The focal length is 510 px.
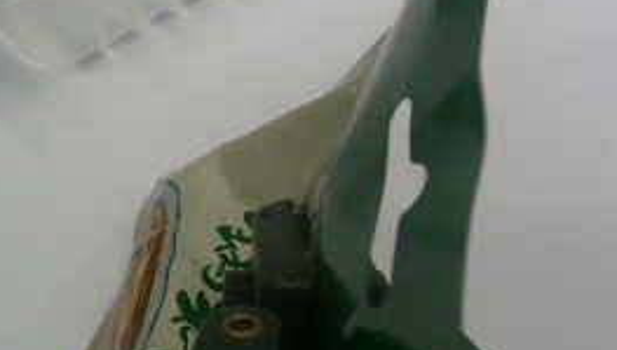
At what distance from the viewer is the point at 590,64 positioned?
0.966ft

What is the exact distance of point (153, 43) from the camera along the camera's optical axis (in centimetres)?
28.3

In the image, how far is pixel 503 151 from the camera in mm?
254

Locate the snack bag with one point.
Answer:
(414, 167)

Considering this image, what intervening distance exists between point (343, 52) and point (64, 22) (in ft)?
0.475

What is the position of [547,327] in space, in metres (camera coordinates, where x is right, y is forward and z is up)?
(0.092, 0.203, -0.059)

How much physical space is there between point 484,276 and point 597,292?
1.75 inches

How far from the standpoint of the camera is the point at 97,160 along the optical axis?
0.233 m

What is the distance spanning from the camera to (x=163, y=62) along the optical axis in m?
0.275

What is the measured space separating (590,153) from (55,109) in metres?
0.262

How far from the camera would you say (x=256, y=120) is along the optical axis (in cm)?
25.5

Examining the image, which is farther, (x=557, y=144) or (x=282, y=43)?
(x=282, y=43)

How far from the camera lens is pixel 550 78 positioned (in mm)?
286

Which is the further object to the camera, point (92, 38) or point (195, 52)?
point (195, 52)

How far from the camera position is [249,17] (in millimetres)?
302

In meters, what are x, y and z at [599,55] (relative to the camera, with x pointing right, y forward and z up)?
(0.157, 0.300, 0.064)

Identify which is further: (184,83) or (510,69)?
(510,69)

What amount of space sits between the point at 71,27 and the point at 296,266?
0.213 meters
